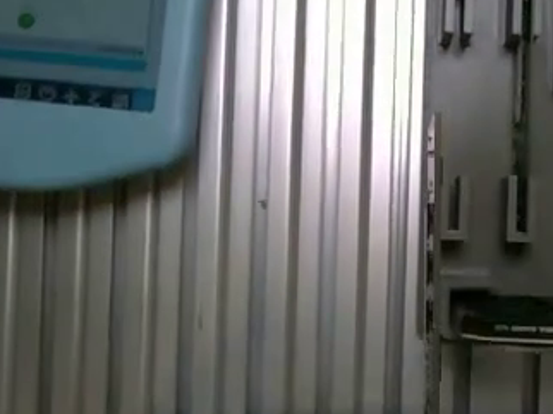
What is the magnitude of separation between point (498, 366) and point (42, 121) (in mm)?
282

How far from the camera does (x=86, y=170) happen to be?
36.9 cm

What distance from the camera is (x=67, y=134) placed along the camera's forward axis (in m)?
0.371

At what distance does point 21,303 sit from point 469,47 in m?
0.296

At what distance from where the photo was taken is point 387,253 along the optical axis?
1.255 feet

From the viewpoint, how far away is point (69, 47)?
1.242ft

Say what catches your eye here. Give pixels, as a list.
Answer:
- ram [431, 306]

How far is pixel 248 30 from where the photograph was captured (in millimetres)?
398

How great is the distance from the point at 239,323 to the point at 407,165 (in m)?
0.132

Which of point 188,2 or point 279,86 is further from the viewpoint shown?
point 279,86

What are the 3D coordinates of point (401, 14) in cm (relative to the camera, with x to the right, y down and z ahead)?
(7.2, -11.1, 38.5)

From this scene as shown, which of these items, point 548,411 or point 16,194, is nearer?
point 548,411

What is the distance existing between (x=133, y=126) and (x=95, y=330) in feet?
0.404

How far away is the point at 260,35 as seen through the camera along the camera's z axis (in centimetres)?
39.7

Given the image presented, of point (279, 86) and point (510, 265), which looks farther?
point (279, 86)

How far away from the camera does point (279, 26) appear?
395 millimetres

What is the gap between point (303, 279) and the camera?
0.390 m

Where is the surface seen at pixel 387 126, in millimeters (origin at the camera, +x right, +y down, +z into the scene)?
(64, -46, 385)
